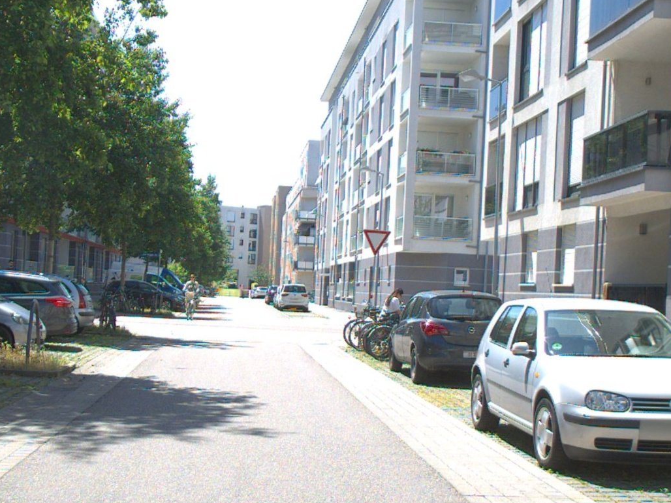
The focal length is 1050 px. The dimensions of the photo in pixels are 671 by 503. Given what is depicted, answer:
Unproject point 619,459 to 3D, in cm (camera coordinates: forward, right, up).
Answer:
(956, 253, -178)

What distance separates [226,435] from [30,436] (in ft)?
6.30

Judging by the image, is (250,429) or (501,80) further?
(501,80)

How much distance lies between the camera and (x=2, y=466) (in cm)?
826

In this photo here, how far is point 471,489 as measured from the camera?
7.94 metres

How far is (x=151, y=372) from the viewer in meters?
17.5

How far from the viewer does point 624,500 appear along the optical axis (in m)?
7.90

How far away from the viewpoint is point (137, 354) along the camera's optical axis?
2135 centimetres

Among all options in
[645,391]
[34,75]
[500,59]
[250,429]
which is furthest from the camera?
[500,59]

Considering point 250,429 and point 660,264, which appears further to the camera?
point 660,264

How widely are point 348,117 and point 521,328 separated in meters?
63.9

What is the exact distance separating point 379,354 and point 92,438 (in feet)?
42.3

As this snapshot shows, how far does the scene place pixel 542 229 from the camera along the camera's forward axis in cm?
2659

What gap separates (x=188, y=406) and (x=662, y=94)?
13.4 metres

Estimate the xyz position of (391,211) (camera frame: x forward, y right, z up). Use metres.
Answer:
(51.86, 2.72, 1.84)

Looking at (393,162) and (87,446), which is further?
(393,162)

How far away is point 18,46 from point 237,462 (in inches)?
398

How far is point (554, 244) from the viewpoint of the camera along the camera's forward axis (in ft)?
83.6

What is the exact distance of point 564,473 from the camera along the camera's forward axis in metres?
8.83

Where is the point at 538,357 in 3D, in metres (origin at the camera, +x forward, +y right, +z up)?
(9.86, 1.87, -0.94)

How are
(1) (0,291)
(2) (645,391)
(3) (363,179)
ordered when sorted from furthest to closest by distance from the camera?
(3) (363,179) → (1) (0,291) → (2) (645,391)

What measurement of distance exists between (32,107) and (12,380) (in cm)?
469

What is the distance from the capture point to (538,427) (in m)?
9.67
